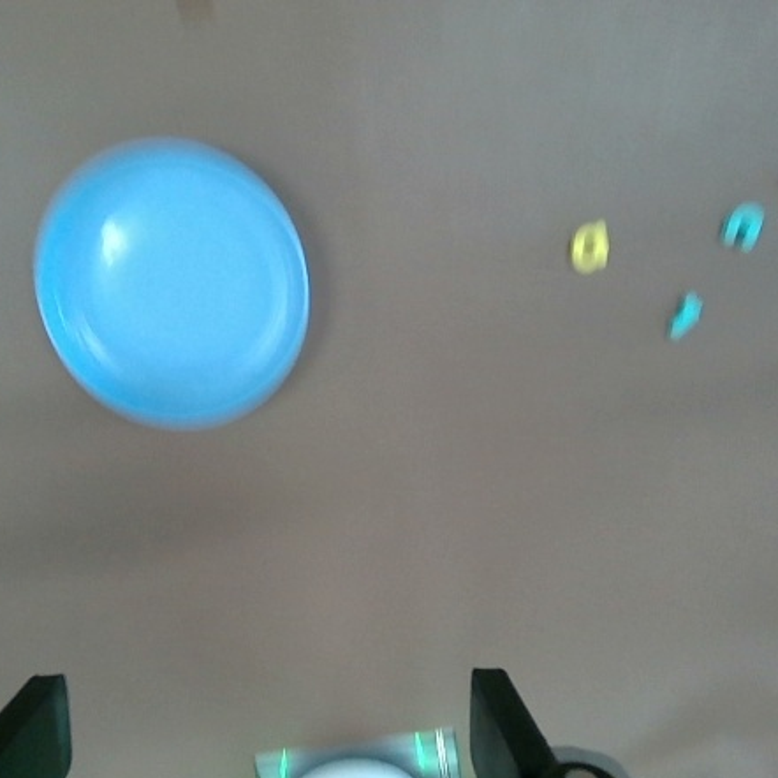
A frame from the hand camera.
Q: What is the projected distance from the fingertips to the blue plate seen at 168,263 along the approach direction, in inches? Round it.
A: 14in.
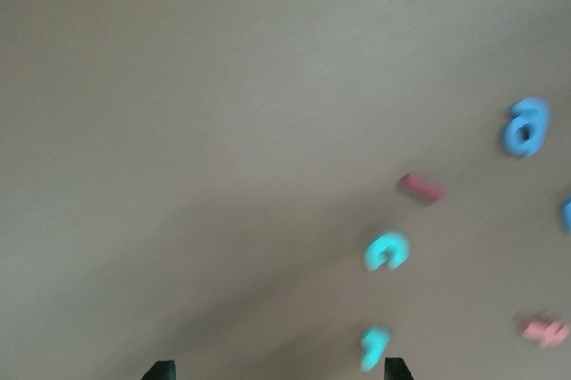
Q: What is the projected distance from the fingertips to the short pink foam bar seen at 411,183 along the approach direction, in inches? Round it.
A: 3in.
